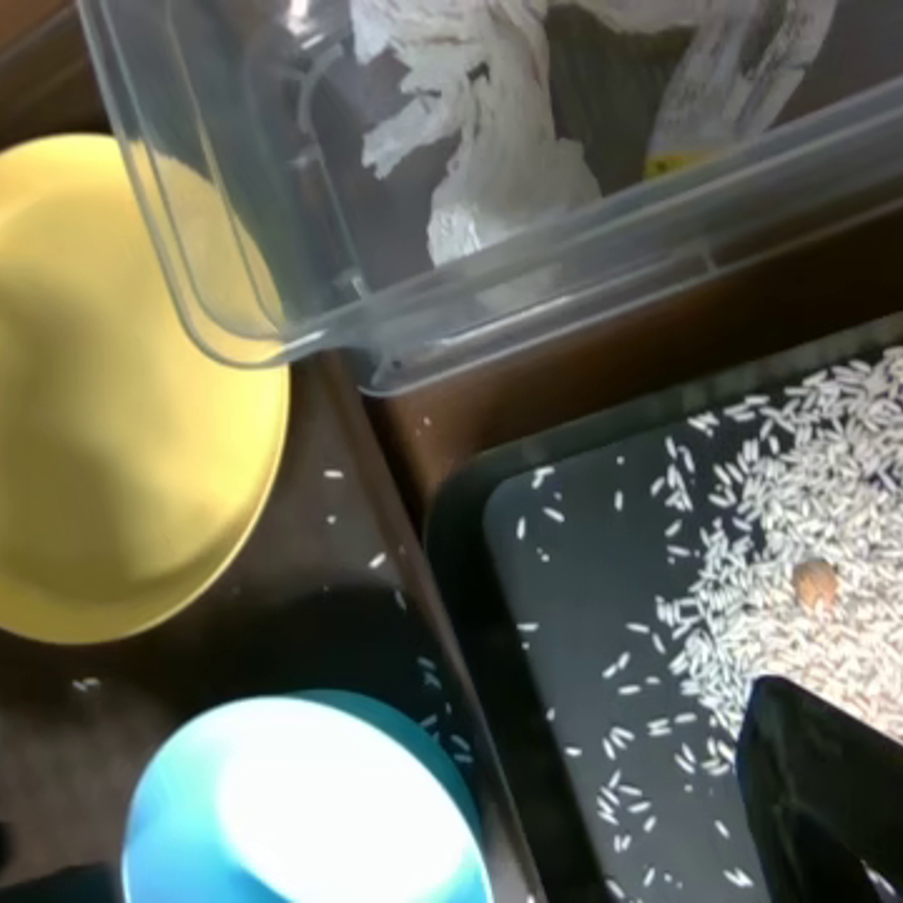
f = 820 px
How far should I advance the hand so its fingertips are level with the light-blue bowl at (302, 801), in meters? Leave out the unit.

0.137

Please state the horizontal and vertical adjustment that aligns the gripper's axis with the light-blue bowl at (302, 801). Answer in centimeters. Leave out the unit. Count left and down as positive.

[1.9, 16.1]

